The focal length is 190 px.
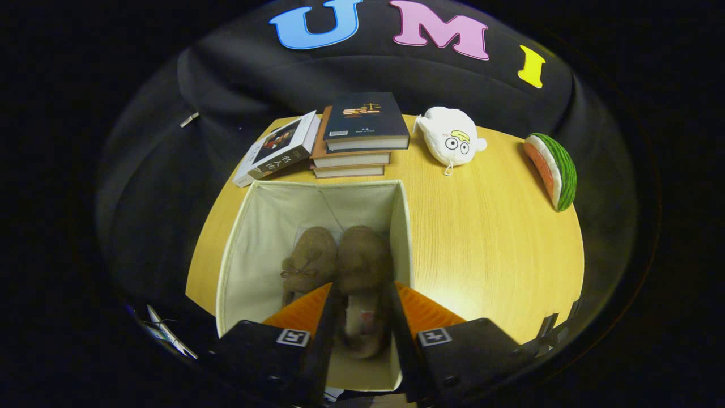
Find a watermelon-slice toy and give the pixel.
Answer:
[552,170]

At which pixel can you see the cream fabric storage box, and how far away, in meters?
(258, 249), 0.224 meters

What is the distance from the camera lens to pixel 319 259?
0.253 metres

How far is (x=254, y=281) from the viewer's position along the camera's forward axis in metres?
0.201

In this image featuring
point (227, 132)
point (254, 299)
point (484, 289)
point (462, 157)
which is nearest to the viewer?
point (254, 299)

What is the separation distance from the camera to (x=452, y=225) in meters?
0.348

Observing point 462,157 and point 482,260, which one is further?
point 462,157

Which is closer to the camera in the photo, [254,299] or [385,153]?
[254,299]

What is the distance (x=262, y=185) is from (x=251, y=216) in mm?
49

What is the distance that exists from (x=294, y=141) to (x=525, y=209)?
58.0cm

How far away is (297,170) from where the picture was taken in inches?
17.36

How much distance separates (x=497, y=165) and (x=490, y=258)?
31.5 centimetres

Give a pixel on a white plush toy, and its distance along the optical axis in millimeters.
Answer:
(451, 136), 361 millimeters

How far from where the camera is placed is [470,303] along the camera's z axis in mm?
258

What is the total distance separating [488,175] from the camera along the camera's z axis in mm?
410

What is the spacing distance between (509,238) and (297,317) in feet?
1.366

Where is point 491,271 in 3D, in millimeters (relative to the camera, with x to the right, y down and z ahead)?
(239, 133, 285)

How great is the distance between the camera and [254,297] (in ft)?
0.630

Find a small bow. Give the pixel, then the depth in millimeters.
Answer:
[311,257], 255 millimeters

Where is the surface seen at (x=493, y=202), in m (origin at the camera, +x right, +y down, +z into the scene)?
(0.296, -0.025, 0.366)

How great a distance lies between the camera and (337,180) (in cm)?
41.8
